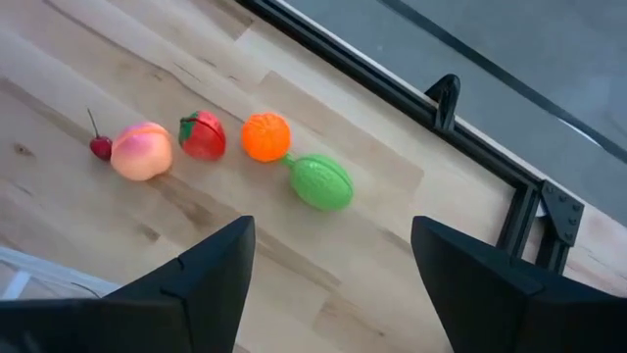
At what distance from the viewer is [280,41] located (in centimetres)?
39.4

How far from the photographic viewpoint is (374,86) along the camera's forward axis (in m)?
0.40

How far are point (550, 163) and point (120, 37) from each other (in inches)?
76.60

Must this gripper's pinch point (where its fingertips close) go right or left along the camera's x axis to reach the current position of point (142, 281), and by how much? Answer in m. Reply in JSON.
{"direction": "left", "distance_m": 0.044}

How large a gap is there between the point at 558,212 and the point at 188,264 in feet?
1.50

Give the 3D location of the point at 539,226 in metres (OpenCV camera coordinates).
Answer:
(0.285, 0.063, 0.398)

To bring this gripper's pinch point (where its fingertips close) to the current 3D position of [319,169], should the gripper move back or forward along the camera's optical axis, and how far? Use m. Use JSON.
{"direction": "forward", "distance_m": 0.206}

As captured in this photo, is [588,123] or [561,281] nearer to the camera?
[561,281]

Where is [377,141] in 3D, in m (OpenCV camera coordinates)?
(0.078, -0.041, 0.386)

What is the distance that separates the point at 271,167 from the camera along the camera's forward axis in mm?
350

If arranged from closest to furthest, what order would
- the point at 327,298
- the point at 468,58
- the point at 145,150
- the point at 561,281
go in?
the point at 561,281 < the point at 145,150 < the point at 327,298 < the point at 468,58

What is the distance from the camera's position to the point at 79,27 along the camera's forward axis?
1.137ft

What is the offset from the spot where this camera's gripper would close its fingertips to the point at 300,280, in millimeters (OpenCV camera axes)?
(-23, 88, 216)

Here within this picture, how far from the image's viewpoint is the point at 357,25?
1607 mm

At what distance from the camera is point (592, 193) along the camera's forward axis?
5.413 ft

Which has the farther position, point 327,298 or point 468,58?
point 468,58

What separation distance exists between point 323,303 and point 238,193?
0.14m

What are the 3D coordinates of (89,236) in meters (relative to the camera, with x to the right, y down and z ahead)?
(-0.208, 0.057, 0.295)

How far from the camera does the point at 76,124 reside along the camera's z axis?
320 millimetres

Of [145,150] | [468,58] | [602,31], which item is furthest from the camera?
[602,31]

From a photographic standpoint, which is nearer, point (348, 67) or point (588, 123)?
point (348, 67)

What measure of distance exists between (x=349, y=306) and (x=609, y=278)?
347 millimetres

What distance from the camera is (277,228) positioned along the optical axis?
0.33 metres

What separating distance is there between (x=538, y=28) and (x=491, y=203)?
208.9 cm

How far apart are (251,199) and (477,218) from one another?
271 millimetres

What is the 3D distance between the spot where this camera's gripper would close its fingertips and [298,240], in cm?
23.3

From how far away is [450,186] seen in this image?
1.280 feet
